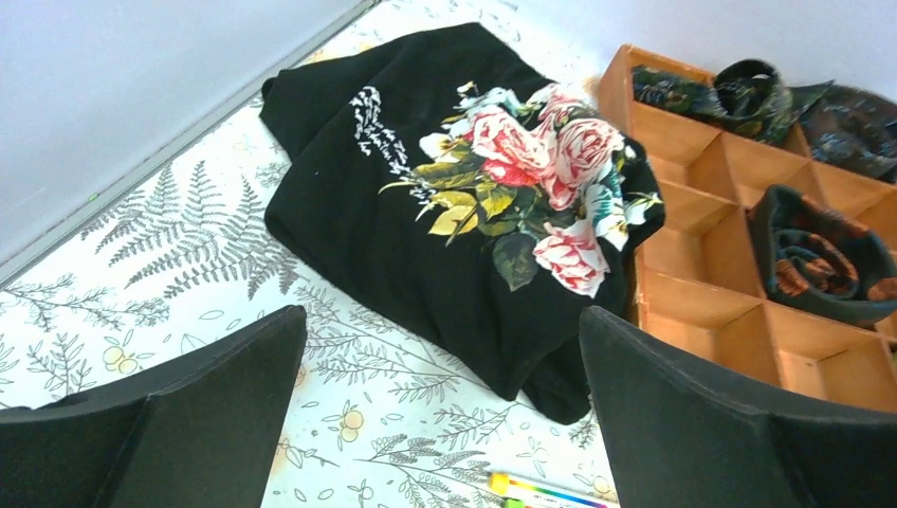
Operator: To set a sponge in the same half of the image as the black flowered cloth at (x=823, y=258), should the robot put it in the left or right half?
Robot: Right
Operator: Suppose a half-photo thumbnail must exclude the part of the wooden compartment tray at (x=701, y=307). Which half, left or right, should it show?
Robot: Left
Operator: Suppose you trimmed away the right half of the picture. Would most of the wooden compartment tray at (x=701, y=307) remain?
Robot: No
